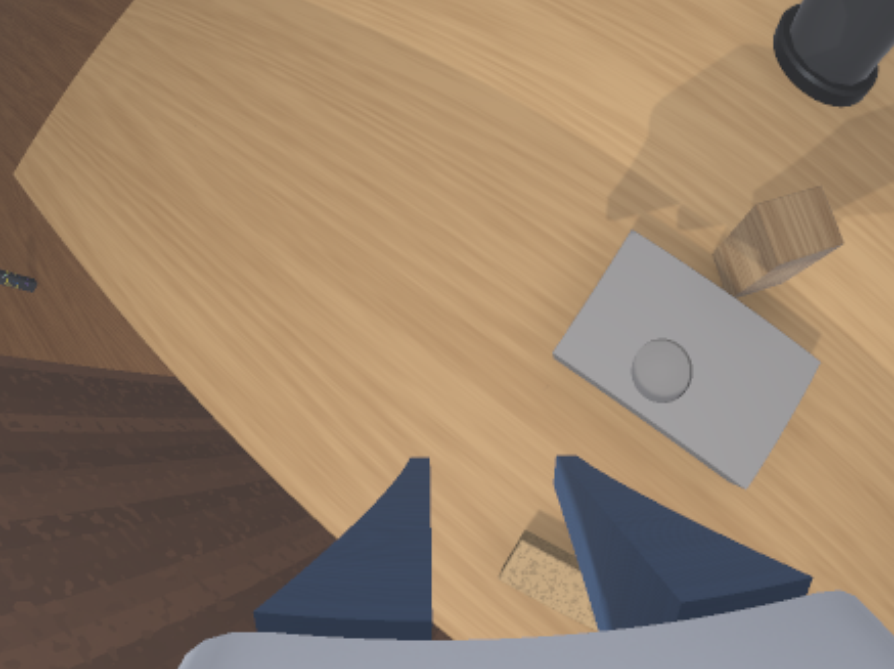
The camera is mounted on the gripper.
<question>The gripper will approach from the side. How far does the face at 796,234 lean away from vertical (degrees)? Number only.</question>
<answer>90</answer>
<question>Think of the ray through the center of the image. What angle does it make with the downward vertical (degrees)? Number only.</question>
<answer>14</answer>
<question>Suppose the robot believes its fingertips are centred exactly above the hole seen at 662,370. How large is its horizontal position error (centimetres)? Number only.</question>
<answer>8.8</answer>
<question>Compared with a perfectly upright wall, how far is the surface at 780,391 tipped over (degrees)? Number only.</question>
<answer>90</answer>
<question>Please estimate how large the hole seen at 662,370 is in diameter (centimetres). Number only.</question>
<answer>3.7</answer>
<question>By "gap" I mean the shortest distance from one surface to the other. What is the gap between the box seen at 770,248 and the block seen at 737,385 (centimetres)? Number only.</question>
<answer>0.8</answer>
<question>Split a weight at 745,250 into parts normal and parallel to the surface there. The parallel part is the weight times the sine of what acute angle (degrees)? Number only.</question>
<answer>90</answer>
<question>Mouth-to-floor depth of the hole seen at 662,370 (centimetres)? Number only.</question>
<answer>0.8</answer>
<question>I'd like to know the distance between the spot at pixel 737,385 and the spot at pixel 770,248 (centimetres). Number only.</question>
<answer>8.7</answer>
